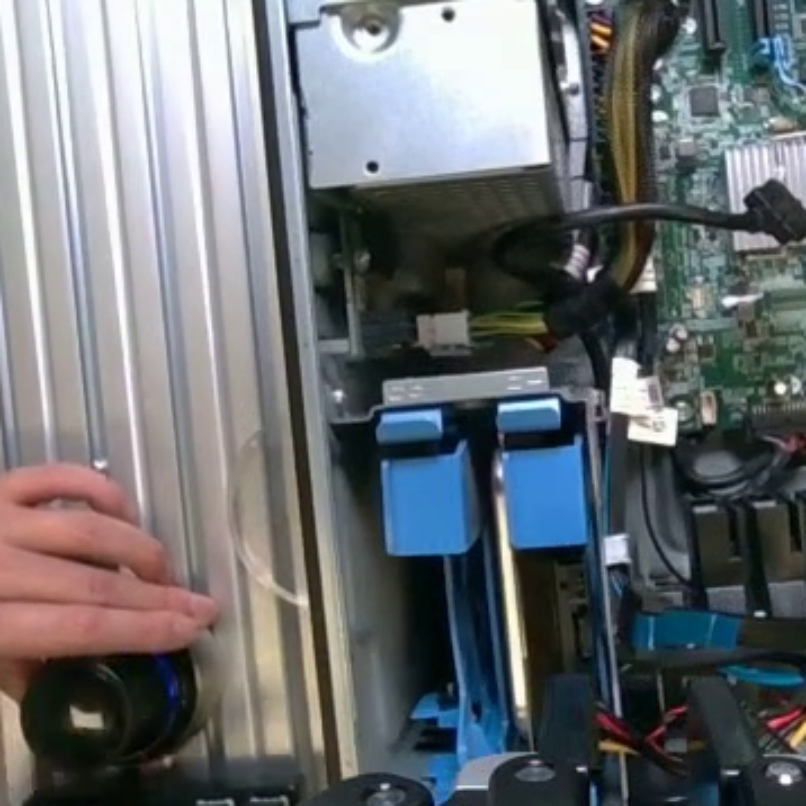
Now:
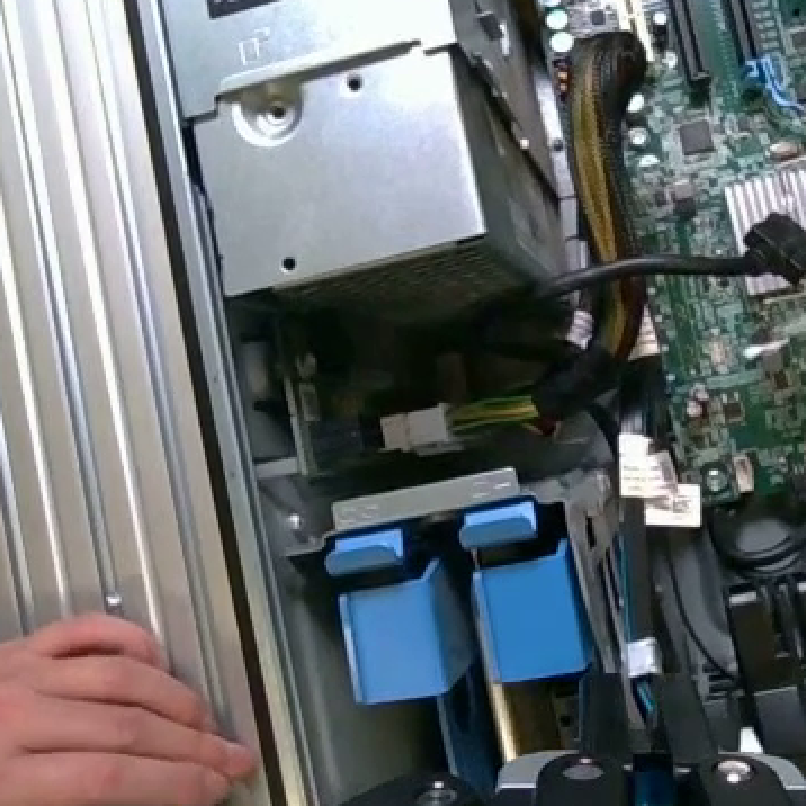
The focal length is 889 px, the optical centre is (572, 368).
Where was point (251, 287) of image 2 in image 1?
[334, 182]
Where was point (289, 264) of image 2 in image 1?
[372, 167]
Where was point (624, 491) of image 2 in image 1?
[613, 408]
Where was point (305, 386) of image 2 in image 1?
[358, 278]
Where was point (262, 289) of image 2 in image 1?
[343, 186]
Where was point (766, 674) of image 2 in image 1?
[719, 574]
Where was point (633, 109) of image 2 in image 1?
[656, 67]
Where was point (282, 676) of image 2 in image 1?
[330, 522]
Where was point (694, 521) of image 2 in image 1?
[669, 440]
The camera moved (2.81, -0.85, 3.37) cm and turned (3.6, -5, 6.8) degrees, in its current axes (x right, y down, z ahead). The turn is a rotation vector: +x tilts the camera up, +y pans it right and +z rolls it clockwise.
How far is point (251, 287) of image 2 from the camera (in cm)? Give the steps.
In image 1: (334, 182)
Lens distortion: small
With the camera's turn undone = (334, 182) rotated by (-3.6, 5, -6.8) degrees = (401, 267)
Shift in x = 401 - 251 = 150 px
Pixels from centre = 401 - 572 = -171 px
Depth = (focal length × move right - pixels from centre × move ahead) / shift = (889 × 2.81 - (-171) × 3.37) / 150 = (2498.09 - (-576.27)) / 150 = 3074.36 / 150 = 20.5 cm
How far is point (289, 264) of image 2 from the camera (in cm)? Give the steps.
In image 1: (372, 167)
Lens distortion: small
With the camera's turn undone = (372, 167) rotated by (-3.6, 5, -6.8) degrees = (435, 247)
Shift in x = 435 - 289 = 146 px
Pixels from centre = 435 - 572 = -137 px
Depth = (focal length × move right - pixels from centre × move ahead) / shift = (889 × 2.81 - (-137) × 3.37) / 146 = (2498.09 - (-461.69)) / 146 = 2959.78 / 146 = 20.3 cm
